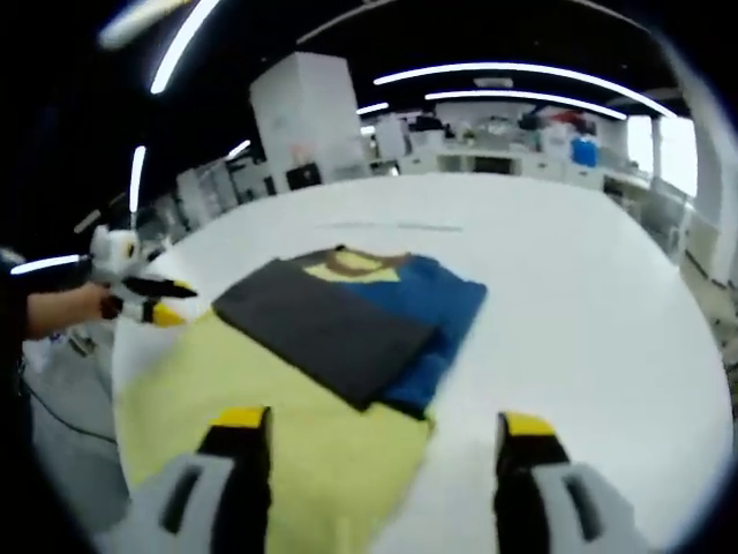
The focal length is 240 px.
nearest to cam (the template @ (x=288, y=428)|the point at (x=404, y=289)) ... The template @ (x=288, y=428).
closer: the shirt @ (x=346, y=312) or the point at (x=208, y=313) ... The shirt @ (x=346, y=312).
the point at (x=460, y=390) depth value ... 15.2 cm.
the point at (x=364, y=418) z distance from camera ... 14.7 cm.
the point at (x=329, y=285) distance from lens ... 29.0 cm.
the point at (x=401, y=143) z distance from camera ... 203.8 cm.
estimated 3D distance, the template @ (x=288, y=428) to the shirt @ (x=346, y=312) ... 12.6 cm.
